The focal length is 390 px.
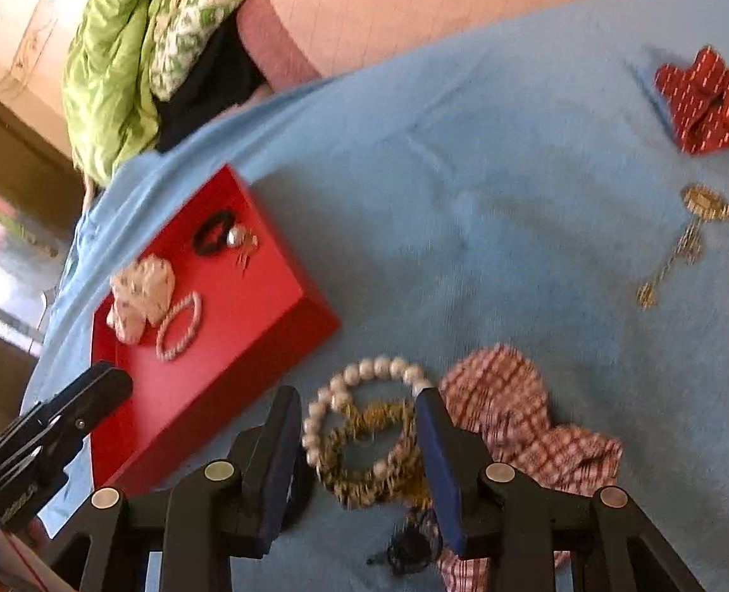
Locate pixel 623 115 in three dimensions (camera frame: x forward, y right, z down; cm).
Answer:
(18.3, 16.2, -11.2)

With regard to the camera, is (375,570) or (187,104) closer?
(375,570)

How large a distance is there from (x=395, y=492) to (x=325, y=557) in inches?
2.12

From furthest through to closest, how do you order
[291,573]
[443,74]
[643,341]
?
[443,74] > [291,573] > [643,341]

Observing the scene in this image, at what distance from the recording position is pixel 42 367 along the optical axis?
48.2cm

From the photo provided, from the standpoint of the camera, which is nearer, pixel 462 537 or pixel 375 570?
pixel 462 537

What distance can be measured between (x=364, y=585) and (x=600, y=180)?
0.23 m

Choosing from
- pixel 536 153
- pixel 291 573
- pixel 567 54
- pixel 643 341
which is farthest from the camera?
pixel 567 54

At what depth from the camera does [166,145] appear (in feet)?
1.87

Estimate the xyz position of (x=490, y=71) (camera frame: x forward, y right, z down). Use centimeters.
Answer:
(27.3, 10.6, -18.6)

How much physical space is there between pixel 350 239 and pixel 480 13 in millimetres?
327

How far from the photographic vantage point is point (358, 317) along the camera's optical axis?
0.22 m

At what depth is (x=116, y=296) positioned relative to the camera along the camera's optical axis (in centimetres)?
34.5

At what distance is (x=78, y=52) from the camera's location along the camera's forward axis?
48.6 centimetres

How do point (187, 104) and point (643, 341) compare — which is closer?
point (643, 341)

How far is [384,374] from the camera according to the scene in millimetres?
190

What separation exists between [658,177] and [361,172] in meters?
0.21

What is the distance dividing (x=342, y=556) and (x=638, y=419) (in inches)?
5.57

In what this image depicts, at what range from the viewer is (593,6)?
25.2cm

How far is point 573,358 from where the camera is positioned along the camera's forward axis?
5.75 inches

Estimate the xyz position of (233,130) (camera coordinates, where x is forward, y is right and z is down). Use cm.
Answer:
(47.9, -17.9, -22.8)

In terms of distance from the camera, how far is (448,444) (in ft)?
0.29

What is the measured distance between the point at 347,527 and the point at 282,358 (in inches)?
4.03
